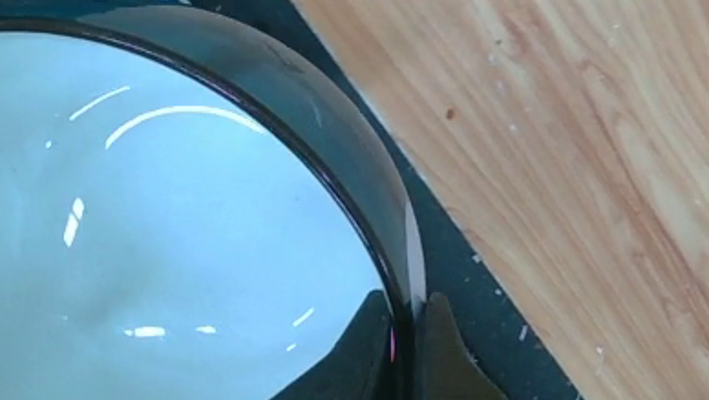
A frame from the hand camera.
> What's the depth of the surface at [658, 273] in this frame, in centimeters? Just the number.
31.7
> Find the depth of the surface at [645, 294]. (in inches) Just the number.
12.6
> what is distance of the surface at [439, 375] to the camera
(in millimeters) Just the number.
99
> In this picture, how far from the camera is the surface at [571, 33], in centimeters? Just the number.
27.8
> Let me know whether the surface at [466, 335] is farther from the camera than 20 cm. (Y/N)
Y
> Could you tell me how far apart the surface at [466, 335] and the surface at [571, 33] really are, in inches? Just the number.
5.3
